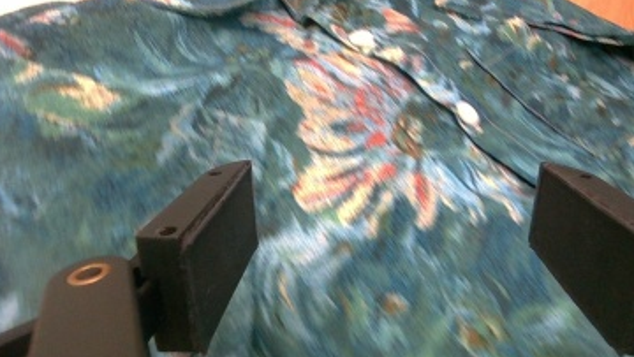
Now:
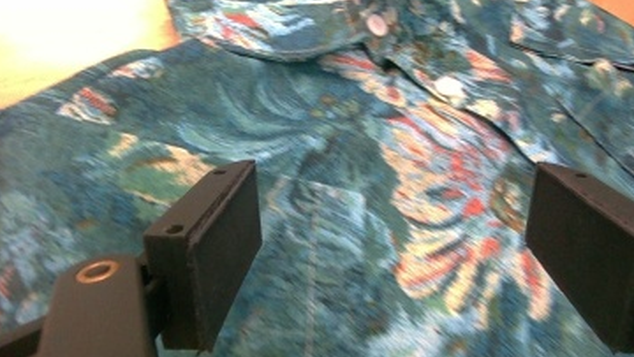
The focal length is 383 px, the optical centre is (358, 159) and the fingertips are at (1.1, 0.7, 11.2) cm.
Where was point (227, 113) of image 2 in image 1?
[144, 59]
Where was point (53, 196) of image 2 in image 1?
out of view
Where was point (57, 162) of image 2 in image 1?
out of view
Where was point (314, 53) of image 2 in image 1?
[231, 9]
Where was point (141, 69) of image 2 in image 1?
[57, 16]
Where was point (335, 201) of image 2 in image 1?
[237, 128]
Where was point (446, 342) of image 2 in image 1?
[334, 245]
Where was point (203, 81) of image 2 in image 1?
[120, 30]
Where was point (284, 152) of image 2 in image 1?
[190, 86]
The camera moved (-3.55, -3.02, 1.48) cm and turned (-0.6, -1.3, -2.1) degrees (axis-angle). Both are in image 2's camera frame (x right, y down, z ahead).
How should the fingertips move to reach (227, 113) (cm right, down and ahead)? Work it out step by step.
Same point in image 1: (144, 59)
Lens distortion: small
Without the rotation = (144, 59) rotated by (0.6, 1.3, 2.1) degrees = (158, 48)
Disparity in x = 158 − 227 = -69 px
Pixels from centre = 158 − 358 = -200 px
Depth = (focal length × move right − pixels from centre × move ahead) / disparity = (383 × (-3.55) − (-200) × 1.48) / (-69) = (-1359.65 − (-296)) / (-69) = -1063.65 / (-69) = 15.4 cm
Right of the camera = (x − centre x) × depth / focal length = (227 − 358) × 15.4 / 383 = -5.3 cm
Down from the camera = (y − centre y) × depth / focal length = (113 − 159) × 15.4 / 383 = -1.8 cm
Offset = (right, down, depth) − fingertips = (-5.3, -1.8, 15.4) − (1.1, 0.7, 11.2) = (-6.4, -2.5, 4.2) cm
Between the fingers? no
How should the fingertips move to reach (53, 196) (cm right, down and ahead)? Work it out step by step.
Same point in image 1: out of view, so can't triangulate
Depth by eye ≈ 10.6 cm
Right of the camera ≈ -8.6 cm
Down from the camera ≈ 1.0 cm
Offset = (right, down, depth) − fingertips = (-8.6, 1.0, 10.6) − (1.1, 0.7, 11.2) = (-9.7, 0.3, -0.6) cm
Between the fingers? no
